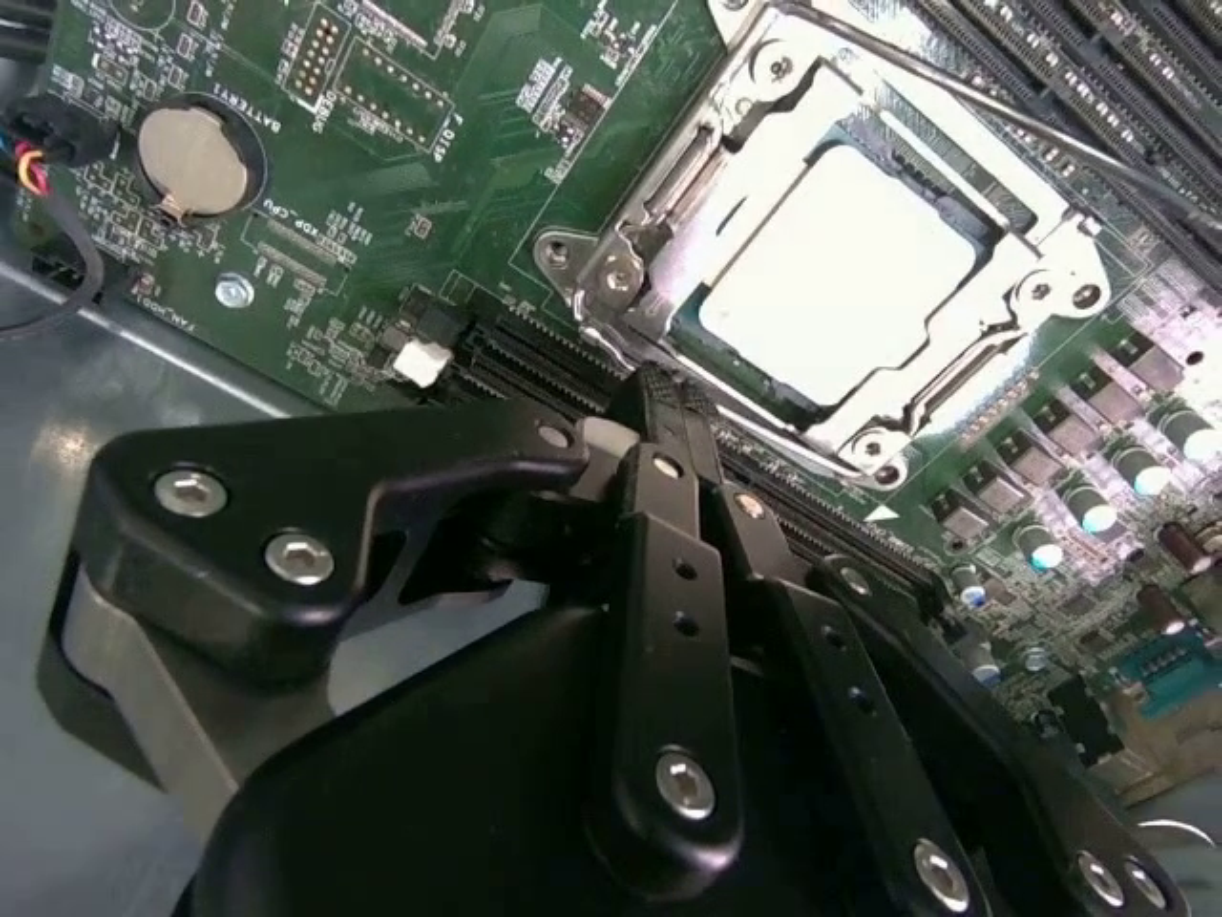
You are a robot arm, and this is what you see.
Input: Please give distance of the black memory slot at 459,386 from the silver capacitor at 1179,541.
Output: About 17.8 centimeters apart.
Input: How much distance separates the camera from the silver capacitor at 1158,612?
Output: About 19.5 centimeters from the camera.
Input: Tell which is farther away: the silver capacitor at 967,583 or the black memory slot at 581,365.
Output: The silver capacitor is further away.
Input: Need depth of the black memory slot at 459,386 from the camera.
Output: 16.8 centimeters, roughly.
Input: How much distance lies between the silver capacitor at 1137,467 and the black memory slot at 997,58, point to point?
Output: It comes to 9.8 centimeters.
